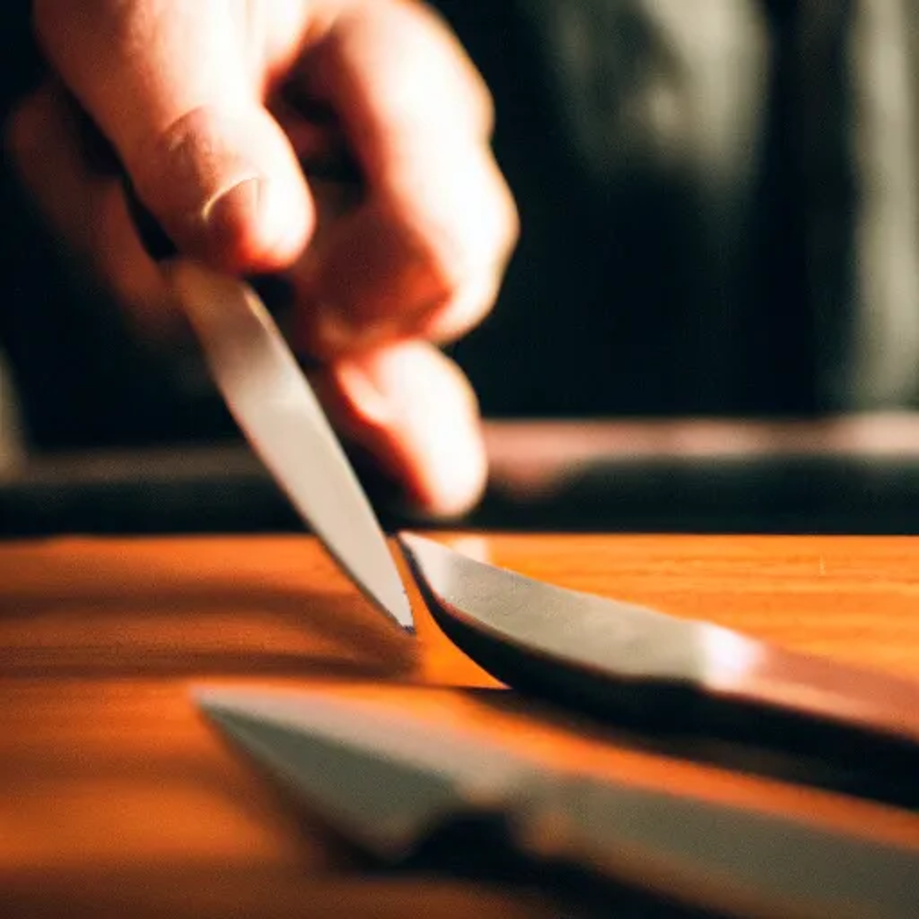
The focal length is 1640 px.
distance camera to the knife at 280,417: 32.5 cm
